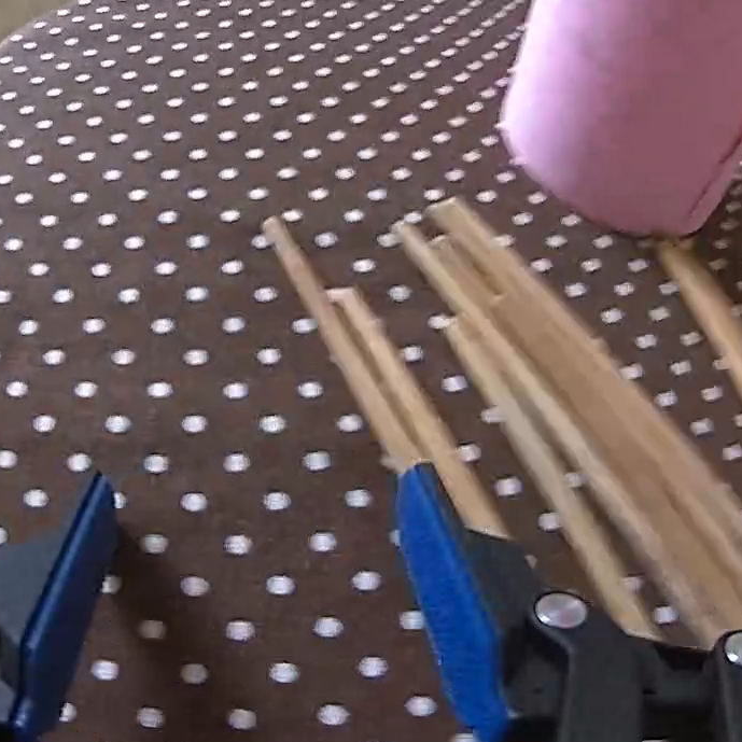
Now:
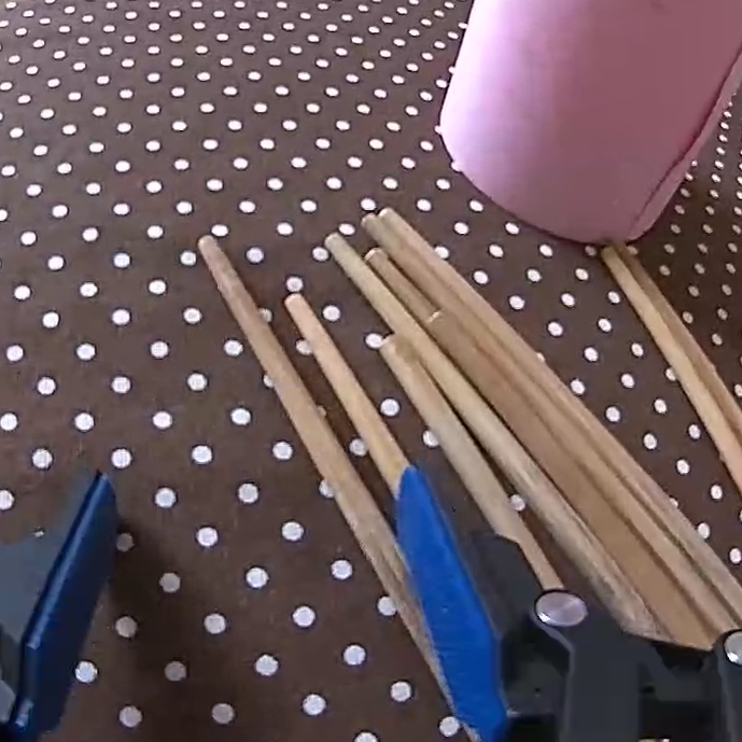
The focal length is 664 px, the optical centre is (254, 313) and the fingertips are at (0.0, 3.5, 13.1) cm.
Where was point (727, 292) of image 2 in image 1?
out of view
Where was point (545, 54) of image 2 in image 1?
[602, 54]
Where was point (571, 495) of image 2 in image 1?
[625, 476]
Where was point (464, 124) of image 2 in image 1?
[524, 120]
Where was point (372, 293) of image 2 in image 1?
[437, 277]
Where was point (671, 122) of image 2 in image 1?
[721, 121]
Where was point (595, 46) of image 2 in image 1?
[649, 44]
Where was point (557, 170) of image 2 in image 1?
[614, 165]
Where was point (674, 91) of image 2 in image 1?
[724, 90]
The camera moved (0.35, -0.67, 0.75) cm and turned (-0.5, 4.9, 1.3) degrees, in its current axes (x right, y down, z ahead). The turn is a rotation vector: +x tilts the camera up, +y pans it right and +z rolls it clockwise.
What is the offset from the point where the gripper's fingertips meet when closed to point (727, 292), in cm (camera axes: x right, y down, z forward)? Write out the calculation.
Same point in image 1: out of view, so can't triangulate
Estimated depth ≈ 19.9 cm
Right of the camera ≈ 17.4 cm
Down from the camera ≈ -0.8 cm
From the fingertips = (right, down, depth) − fingertips = (17.4, -0.8, 19.9) − (0.0, 3.5, 13.1) = (17.4, -4.3, 6.8) cm
If I closed now, would that point be between the fingertips? no
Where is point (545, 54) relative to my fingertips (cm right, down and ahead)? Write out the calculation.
Same point in image 1: (602, 54)
Lens distortion: too large to triangulate
Estimated depth ≈ 16.8 cm
Right of the camera ≈ 8.4 cm
Down from the camera ≈ -7.5 cm
From the fingertips = (right, down, depth) − fingertips = (8.4, -7.5, 16.8) − (0.0, 3.5, 13.1) = (8.4, -11.0, 3.7) cm
If I closed now, would that point be between the fingertips? no
